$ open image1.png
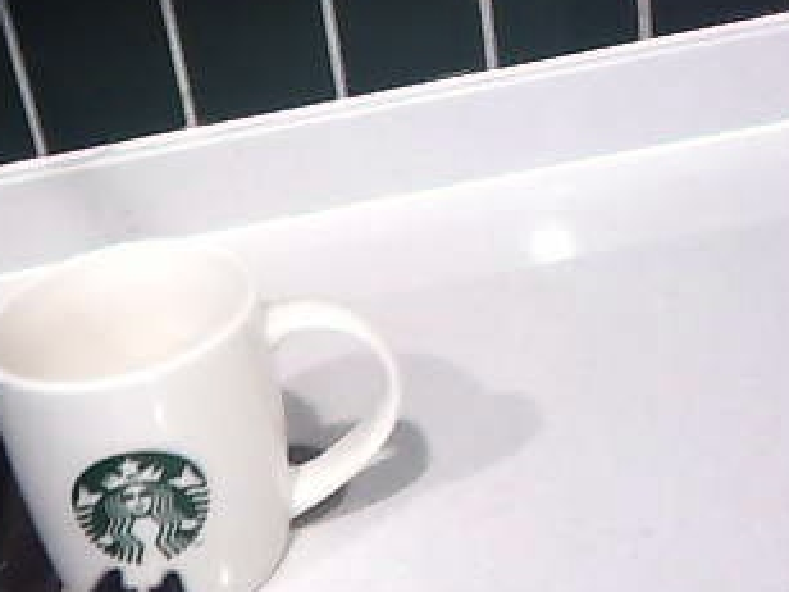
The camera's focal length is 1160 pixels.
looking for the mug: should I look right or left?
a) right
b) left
b) left
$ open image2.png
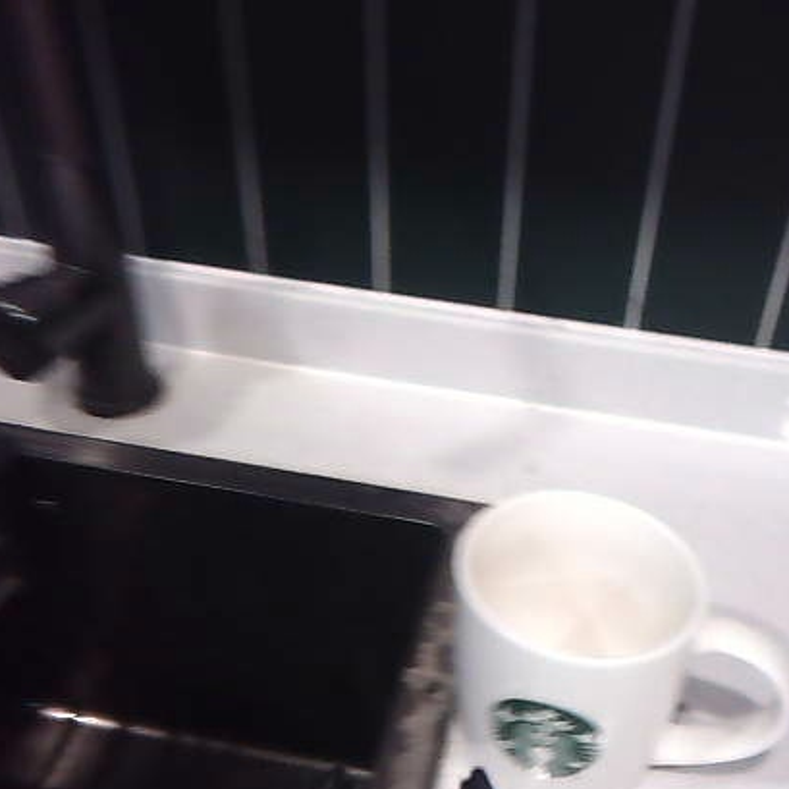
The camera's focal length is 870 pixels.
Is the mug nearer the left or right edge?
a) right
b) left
a) right
